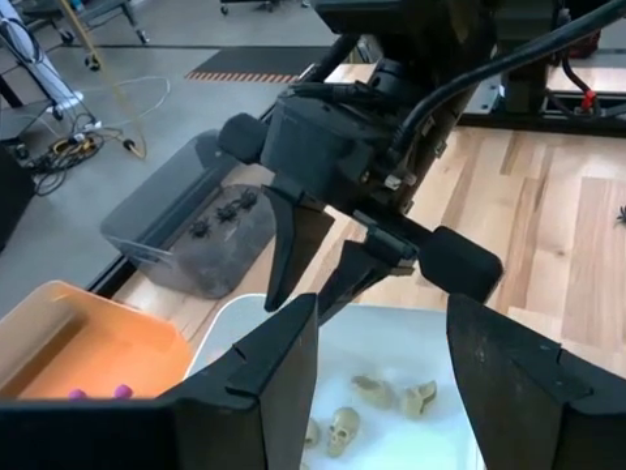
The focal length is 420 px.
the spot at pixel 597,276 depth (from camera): 356 mm.
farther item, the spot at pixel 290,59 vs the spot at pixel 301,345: The spot at pixel 290,59.
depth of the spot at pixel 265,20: 3867 mm.
